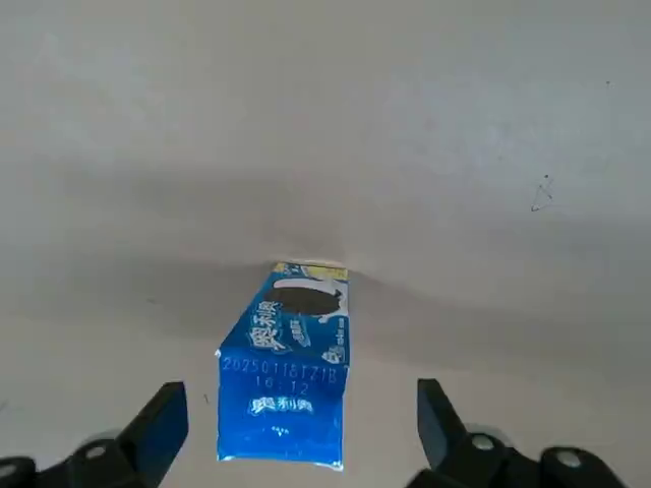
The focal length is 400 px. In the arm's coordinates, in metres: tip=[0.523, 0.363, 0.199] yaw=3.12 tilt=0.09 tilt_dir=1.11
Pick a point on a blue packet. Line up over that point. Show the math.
Blue packet: pixel (283, 356)
Spot straight below the gripper: (312, 341)
Error right in the picture ≈ -0.012 m
Error up in the picture ≈ 0.000 m
Picture right, in the arm's axes = (cos(yaw), sin(yaw)) = (cos(3.12), sin(3.12)) = (-1.000, 0.022)
Picture up, in the arm's axes = (-sin(yaw), cos(yaw)) = (-0.022, -1.000)
Move = error right · picture right + error up · picture up = -0.012 · (-1.000, 0.022) + 0.000 · (-0.022, -1.000) = (0.012, 0.000) m
Goal = tip + move = (0.523, 0.363) + (0.012, 0.000) = (0.535, 0.363) m
Length of the move = √(0.012² + 0.000²) = 0.012 m
Already lined up (within 0.02 m)? 0.012 < 0.02, so yes
